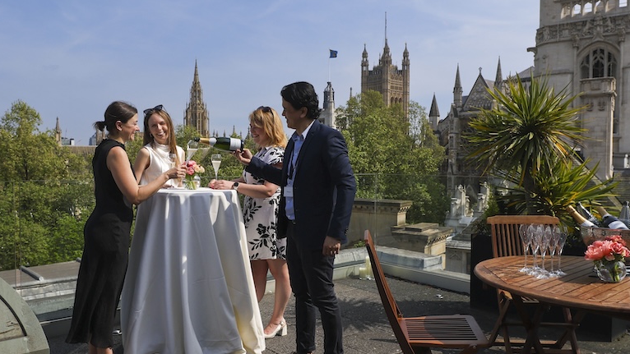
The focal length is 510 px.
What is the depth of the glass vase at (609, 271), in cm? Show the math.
Endpoints: (595, 271), (626, 271)
Actual span ≈ 18.1 cm
Apparent span = 626 − 595 = 31 px
Depth = focal length × actual span / apparent span = 510 × 18.1 / 31 = 297.8 cm
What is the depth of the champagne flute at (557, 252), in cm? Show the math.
Endpoints: (558, 227), (556, 276)
Actual span ≈ 31.0 cm
Apparent span = √((558 − 556)² + (276 − 227)²) = 49 px
Depth = focal length × actual span / apparent span = 510 × 31.0 / 49 = 322.7 cm
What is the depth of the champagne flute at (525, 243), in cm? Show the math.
Endpoints: (523, 224), (525, 268)
Actual span ≈ 28.9 cm
Apparent span = √((525 − 523)² + (268 − 224)²) = 44 px
Depth = focal length × actual span / apparent span = 510 × 28.9 / 44 = 335.0 cm
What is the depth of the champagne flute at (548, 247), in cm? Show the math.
Endpoints: (547, 224), (547, 277)
Actual span ≈ 33.1 cm
Apparent span = 277 − 224 = 53 px
Depth = focal length × actual span / apparent span = 510 × 33.1 / 53 = 318.5 cm
